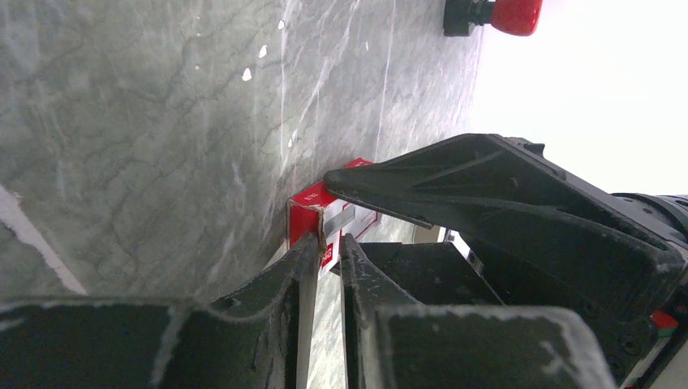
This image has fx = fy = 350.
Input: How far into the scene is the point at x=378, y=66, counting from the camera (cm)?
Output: 20.2
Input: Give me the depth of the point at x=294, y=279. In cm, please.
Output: 9.1
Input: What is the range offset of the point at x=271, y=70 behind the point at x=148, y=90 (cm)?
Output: 3.8
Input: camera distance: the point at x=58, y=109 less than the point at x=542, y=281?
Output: Yes
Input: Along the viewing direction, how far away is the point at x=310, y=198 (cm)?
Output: 15.0
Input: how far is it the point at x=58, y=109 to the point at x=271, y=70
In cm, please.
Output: 6.7
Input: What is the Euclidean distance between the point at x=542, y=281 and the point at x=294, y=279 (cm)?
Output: 10.3
